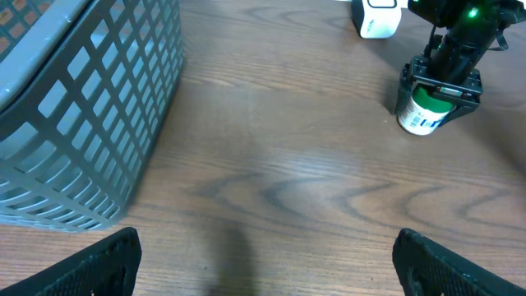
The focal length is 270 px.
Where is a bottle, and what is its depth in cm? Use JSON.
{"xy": [421, 117], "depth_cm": 44.7}
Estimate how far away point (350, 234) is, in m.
0.39
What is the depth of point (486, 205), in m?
0.43
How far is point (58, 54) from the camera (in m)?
0.17
